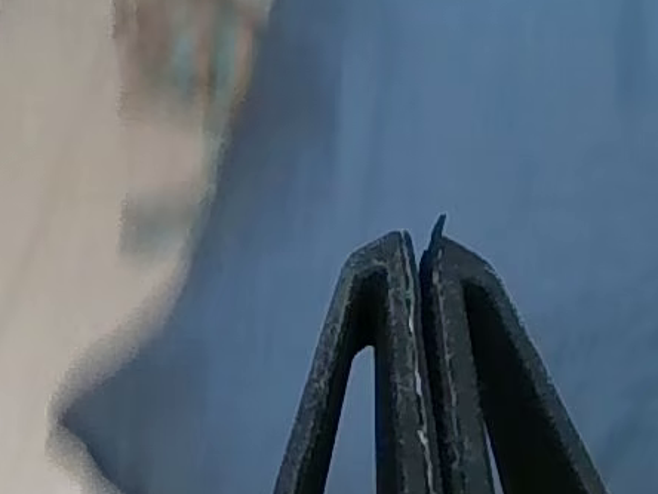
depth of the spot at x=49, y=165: 115cm
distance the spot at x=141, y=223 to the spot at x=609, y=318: 78cm
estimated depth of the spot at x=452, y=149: 46cm
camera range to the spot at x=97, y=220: 112cm
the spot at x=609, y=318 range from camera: 43cm
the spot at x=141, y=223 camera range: 113cm
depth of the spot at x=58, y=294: 107cm
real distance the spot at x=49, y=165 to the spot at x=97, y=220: 9cm
